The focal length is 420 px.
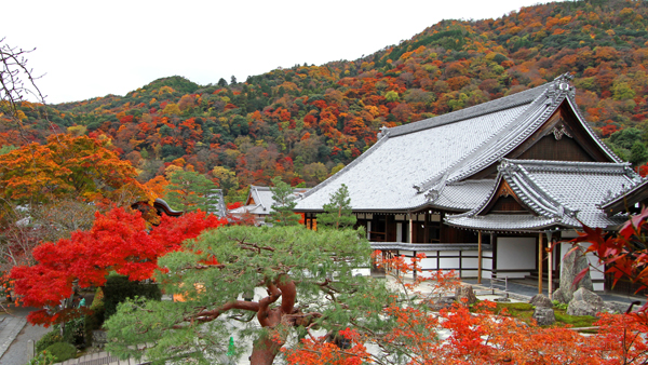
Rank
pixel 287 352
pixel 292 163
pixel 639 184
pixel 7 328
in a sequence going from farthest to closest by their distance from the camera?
1. pixel 292 163
2. pixel 7 328
3. pixel 639 184
4. pixel 287 352

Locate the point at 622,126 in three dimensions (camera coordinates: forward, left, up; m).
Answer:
(41.25, -29.25, 5.45)

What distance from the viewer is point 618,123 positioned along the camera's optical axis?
42781 mm

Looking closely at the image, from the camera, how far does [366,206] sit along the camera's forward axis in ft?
65.1

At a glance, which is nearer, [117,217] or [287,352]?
[287,352]

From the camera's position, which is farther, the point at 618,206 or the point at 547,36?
the point at 547,36

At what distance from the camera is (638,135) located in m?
35.2

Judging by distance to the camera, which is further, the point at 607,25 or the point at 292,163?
the point at 607,25

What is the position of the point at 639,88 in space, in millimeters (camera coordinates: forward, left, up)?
(48719, -36547, 10933)

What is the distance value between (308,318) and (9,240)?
1249cm

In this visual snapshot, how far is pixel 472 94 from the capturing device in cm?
5994

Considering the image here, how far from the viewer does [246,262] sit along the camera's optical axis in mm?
5344

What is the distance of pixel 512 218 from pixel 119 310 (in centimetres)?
1160

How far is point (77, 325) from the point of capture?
1040 centimetres

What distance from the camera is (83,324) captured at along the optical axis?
1052cm

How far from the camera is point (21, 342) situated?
11.7 meters

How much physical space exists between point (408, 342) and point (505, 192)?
10.0 metres

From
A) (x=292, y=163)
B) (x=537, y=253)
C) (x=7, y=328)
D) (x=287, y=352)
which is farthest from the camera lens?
(x=292, y=163)

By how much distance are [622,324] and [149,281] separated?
11489 mm

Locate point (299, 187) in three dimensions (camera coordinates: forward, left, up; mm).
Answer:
(47062, 2716, -543)

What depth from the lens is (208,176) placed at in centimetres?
4900

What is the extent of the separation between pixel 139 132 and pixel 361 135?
30107 mm

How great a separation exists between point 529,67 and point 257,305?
69.6 meters
